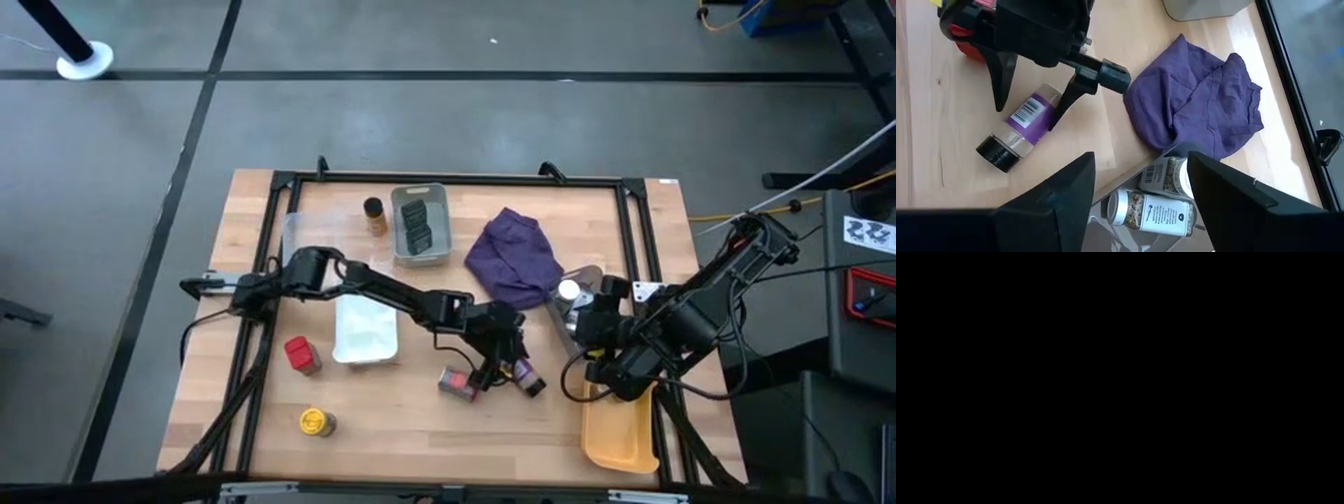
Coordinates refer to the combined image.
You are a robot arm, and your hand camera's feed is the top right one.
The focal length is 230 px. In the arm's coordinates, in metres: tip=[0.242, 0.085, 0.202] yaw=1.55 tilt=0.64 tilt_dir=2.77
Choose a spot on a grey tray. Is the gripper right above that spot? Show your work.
Grey tray: at (1106, 227)
Going straight down, the gripper lands at: (1088, 174)
Gap right in the image ~ 0.025 m
Gap up in the image ~ -0.069 m
Image right, in the arm's axes = (cos(yaw), sin(yaw)) = (cos(1.55), sin(1.55)) = (0.021, 1.000)
Image up, in the arm's axes = (-sin(yaw), cos(yaw)) = (-1.000, 0.021)
Move = gap right * image right + gap up * image up = 0.025 * (0.021, 1.000) + (-0.069) * (-1.000, 0.021) = (0.070, 0.024) m
Goal = tip + move = (0.242, 0.085) + (0.070, 0.024) = (0.312, 0.109) m
Length of the move = sqrt(0.070**2 + 0.024**2) = 0.074 m
Lined up (within 0.02 m)? 0.074 >= 0.02, so no
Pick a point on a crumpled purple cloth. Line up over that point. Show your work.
Crumpled purple cloth: at (1197, 91)
Going straight down, the gripper lands at: (1088, 174)
Gap right in the image ~ 0.172 m
Gap up in the image ~ 0.134 m
Image right, in the arm's axes = (cos(yaw), sin(yaw)) = (cos(1.55), sin(1.55)) = (0.021, 1.000)
Image up, in the arm's axes = (-sin(yaw), cos(yaw)) = (-1.000, 0.021)
Move = gap right * image right + gap up * image up = 0.172 * (0.021, 1.000) + 0.134 * (-1.000, 0.021) = (-0.130, 0.175) m
Goal = tip + move = (0.242, 0.085) + (-0.130, 0.175) = (0.112, 0.260) m
Length of the move = sqrt((-0.130)**2 + 0.175**2) = 0.218 m
Lined up already (within 0.02 m)? 0.218 >= 0.02, so no
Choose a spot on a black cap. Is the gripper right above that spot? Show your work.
Black cap: at (999, 153)
Going straight down, the gripper lands at: (1088, 174)
Gap right in the image ~ -0.104 m
Gap up in the image ~ 0.020 m
Image right, in the arm's axes = (cos(yaw), sin(yaw)) = (cos(1.55), sin(1.55)) = (0.021, 1.000)
Image up, in the arm's axes = (-sin(yaw), cos(yaw)) = (-1.000, 0.021)
Move = gap right * image right + gap up * image up = -0.104 * (0.021, 1.000) + 0.020 * (-1.000, 0.021) = (-0.022, -0.104) m
Goal = tip + move = (0.242, 0.085) + (-0.022, -0.104) = (0.220, -0.019) m
Length of the move = sqrt((-0.022)**2 + (-0.104)**2) = 0.106 m
Lined up (within 0.02 m)? 0.106 >= 0.02, so no
